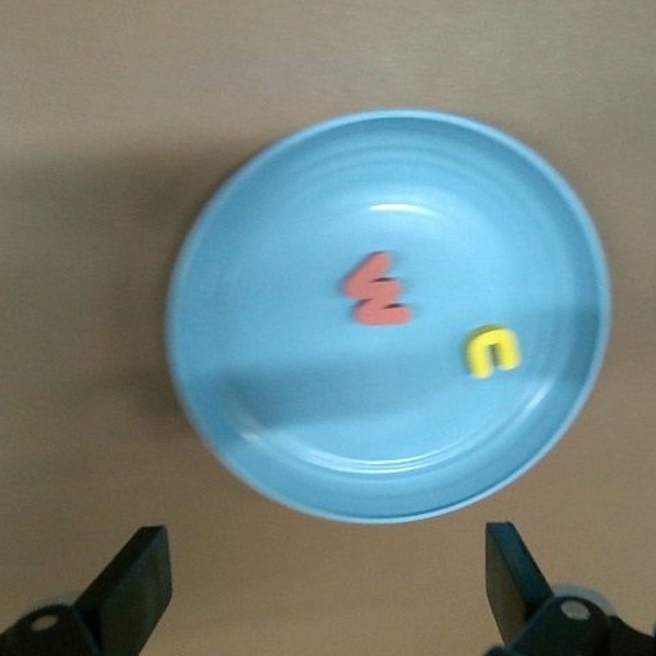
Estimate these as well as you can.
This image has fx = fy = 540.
- If the camera rolled a full turn around its lens axis, which side of the image would the yellow letter be on, left or right?
- Right.
- If the camera rolled a half turn around its lens axis, which side of the image would the yellow letter be on, left or right?
- Left.
